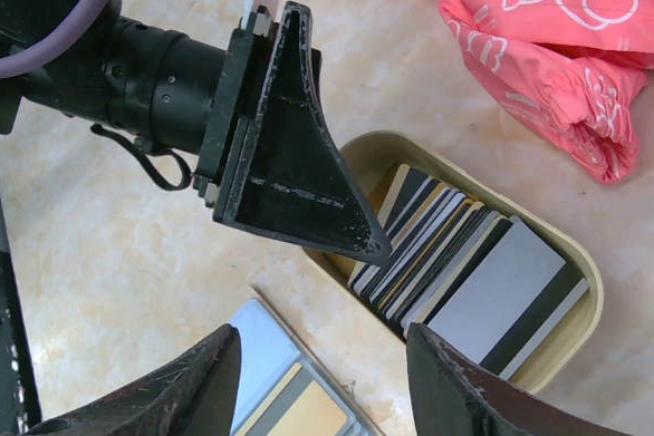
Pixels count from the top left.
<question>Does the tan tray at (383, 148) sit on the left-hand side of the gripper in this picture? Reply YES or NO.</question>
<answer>NO</answer>
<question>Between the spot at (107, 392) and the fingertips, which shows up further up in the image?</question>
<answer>In the image, the fingertips appear further up.</answer>
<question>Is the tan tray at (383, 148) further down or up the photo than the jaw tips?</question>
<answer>The tan tray at (383, 148) is further up in the photo.</answer>
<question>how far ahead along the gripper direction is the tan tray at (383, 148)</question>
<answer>19.1 cm ahead.</answer>
